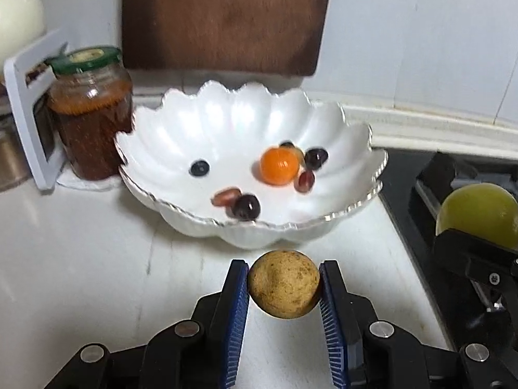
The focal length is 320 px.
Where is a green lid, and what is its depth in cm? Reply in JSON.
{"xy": [80, 60], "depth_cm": 26.6}
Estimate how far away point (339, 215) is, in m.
0.245
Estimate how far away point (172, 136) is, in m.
0.381
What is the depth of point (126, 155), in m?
0.286
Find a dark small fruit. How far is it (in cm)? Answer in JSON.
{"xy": [245, 208], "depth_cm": 30.3}
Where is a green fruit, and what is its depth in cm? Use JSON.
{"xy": [484, 211], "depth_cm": 13.0}
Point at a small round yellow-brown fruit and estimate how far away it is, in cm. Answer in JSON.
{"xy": [282, 281], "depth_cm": 10.7}
